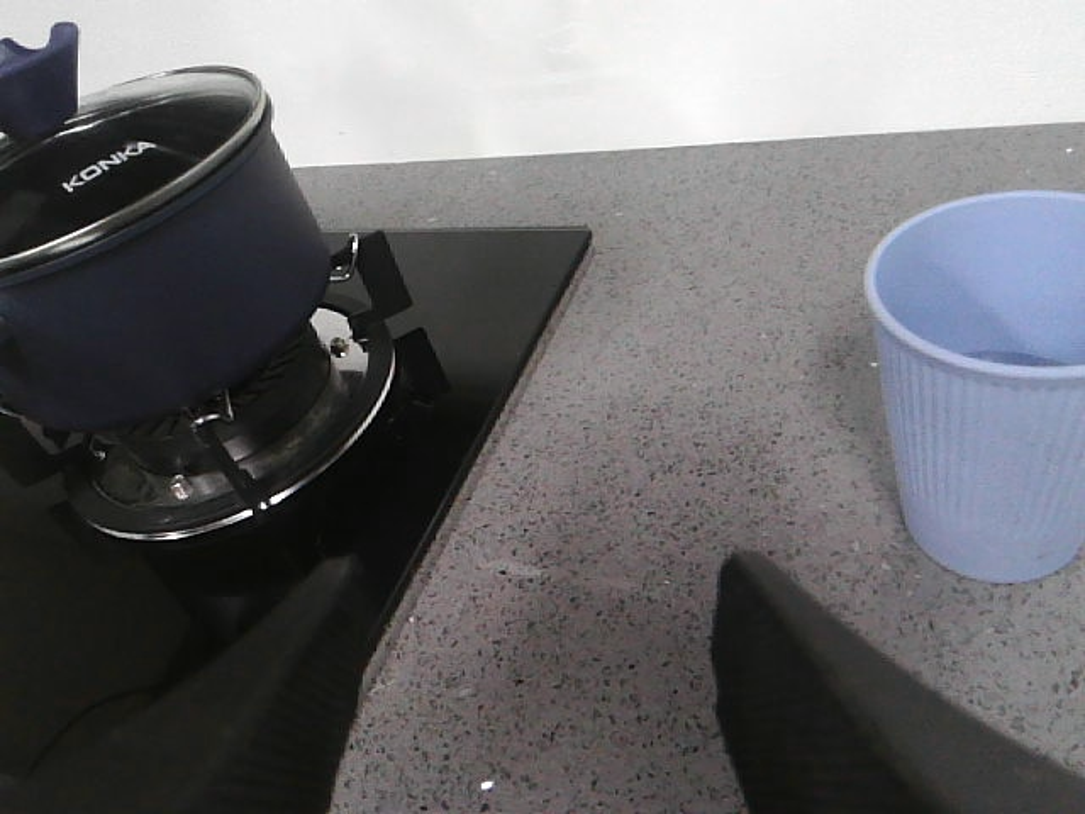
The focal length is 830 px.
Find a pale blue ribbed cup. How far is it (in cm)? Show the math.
Pixel: (977, 280)
Edges: (974, 197), (974, 577)
Apparent size = 577 − 197 = 380 px
Actual size ≈ 12.1 cm
Distance from the camera = focal length × actual size ÷ apparent size = 830 × 12.1 ÷ 380 = 26.4 cm
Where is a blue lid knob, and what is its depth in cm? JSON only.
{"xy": [39, 83], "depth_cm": 33.0}
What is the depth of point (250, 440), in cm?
38.3
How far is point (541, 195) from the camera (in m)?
0.54
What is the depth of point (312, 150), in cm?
64.3
